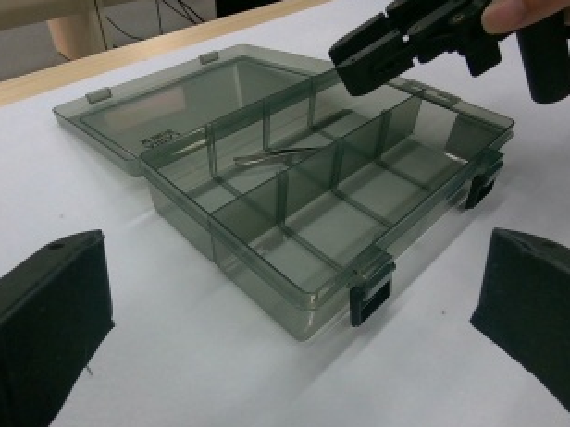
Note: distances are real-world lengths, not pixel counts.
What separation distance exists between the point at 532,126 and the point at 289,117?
0.693ft

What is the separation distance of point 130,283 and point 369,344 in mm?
125

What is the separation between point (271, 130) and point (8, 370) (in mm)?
253

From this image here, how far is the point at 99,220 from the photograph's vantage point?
23.8 centimetres

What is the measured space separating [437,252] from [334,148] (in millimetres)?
85

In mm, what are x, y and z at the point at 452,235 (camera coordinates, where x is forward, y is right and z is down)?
(249, 101, 13)

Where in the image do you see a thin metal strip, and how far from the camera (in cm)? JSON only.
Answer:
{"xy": [278, 156], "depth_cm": 29.3}

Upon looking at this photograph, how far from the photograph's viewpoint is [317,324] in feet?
0.61

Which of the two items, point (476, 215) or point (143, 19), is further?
point (143, 19)

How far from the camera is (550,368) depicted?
7.6cm

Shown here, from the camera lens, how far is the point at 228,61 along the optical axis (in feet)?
1.33

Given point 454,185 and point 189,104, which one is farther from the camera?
point 189,104

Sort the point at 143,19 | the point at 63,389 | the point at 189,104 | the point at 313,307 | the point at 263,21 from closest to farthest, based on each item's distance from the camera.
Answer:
the point at 63,389, the point at 313,307, the point at 189,104, the point at 263,21, the point at 143,19

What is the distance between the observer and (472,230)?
254mm

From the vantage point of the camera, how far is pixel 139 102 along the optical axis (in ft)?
1.11

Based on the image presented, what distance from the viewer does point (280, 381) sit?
175mm

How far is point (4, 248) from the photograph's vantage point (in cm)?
21.7

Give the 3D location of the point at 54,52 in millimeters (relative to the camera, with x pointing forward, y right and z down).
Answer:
(1937, -1157, -810)
